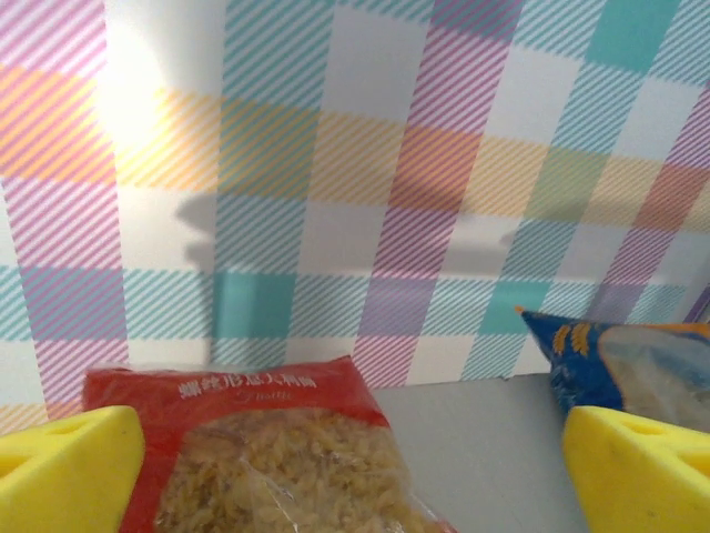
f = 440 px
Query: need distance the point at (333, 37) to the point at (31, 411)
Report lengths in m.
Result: 0.508 m
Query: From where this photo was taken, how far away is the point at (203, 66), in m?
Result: 0.360 m
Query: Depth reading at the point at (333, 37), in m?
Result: 0.374 m
